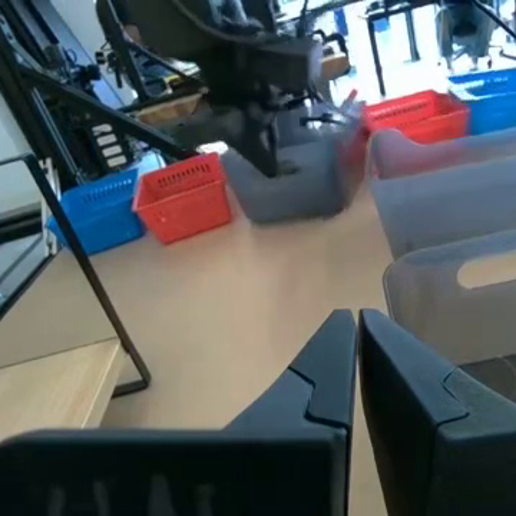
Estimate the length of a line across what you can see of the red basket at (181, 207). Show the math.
Actual span ≈ 10.7 cm
Opposite edges: (138, 214), (224, 186)
Apparent span = √((224 − 138)² + (214 − 186)²) = 90 px
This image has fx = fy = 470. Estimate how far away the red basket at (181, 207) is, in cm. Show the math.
Depth = focal length × actual span ÷ apparent span = 470 × 10.7 ÷ 90 = 55.9 cm
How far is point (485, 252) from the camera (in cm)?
25.0
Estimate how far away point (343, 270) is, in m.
0.419
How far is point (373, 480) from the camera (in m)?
0.236
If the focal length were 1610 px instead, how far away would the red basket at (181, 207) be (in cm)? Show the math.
Depth = focal length × actual span ÷ apparent span = 1610 × 10.7 ÷ 90 = 191.4 cm
